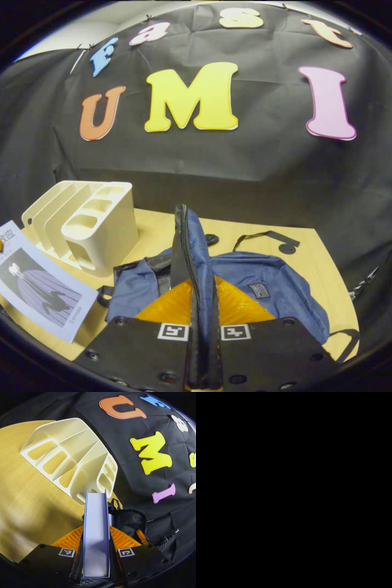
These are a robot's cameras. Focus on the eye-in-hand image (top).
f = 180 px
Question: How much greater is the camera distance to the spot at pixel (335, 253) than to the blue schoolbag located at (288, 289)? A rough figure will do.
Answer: 10 inches.

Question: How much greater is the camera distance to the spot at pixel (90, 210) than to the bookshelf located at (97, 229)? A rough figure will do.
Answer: 3 inches.

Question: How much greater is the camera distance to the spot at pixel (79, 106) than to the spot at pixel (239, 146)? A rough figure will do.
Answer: 8 inches.

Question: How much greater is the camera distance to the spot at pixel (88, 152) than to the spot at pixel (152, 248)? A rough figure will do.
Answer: 11 inches.

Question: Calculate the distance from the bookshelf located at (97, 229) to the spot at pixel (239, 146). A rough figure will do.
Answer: 18 inches.

